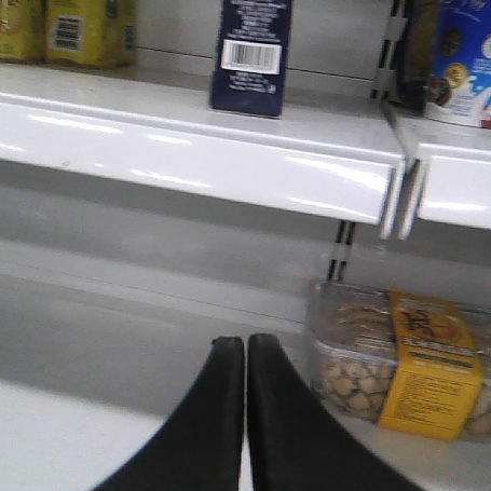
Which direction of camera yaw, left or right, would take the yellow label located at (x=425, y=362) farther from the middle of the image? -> left
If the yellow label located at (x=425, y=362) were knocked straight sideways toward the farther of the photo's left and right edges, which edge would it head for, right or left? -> left
